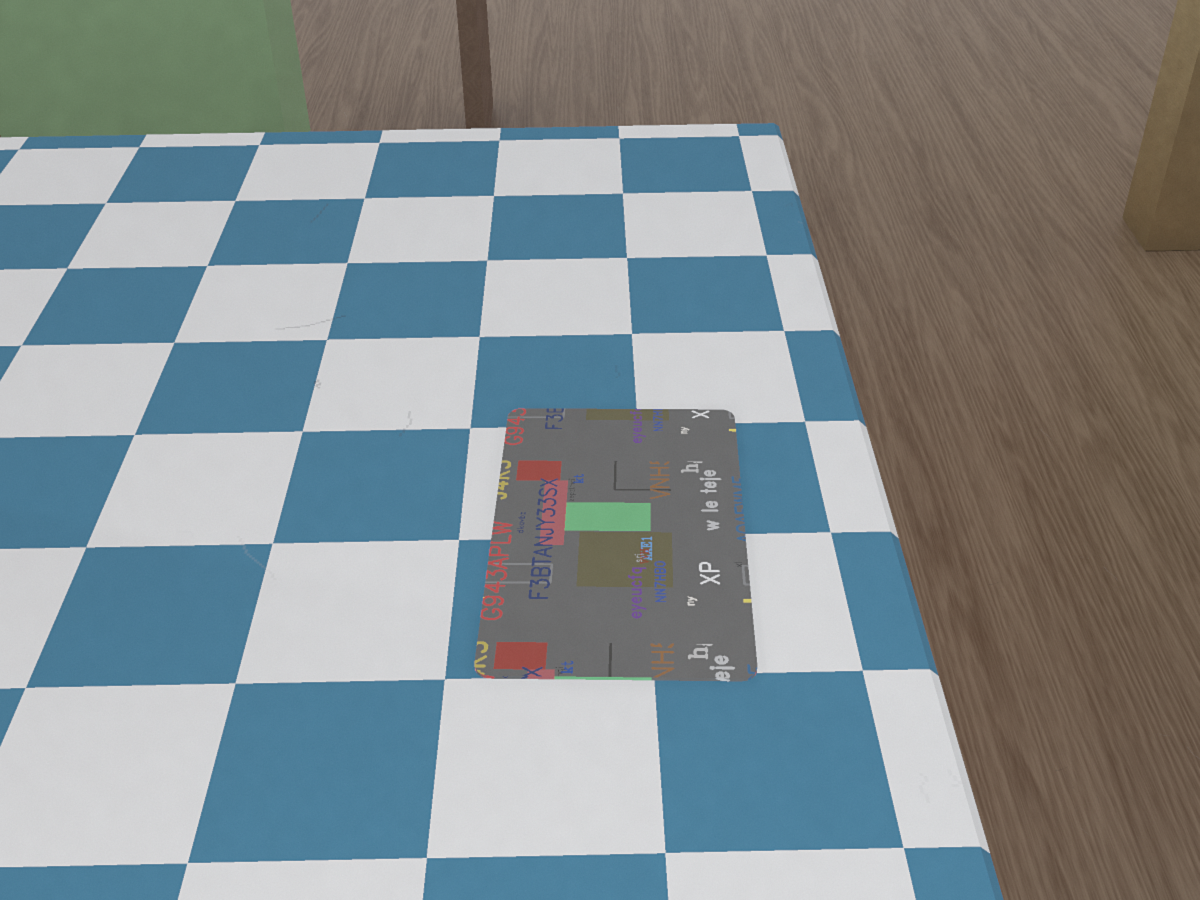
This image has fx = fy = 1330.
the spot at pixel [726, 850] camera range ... 0.22 m
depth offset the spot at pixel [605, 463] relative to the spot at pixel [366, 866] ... 0.08 m
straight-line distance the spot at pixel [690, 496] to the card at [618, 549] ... 0.02 m
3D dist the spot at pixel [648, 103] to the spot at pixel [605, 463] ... 2.56 m
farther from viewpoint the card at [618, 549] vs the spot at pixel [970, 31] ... the spot at pixel [970, 31]
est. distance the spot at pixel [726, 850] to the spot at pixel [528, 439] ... 0.12 m
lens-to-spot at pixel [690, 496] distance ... 0.29 m
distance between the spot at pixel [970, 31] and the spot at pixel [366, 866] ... 3.14 m
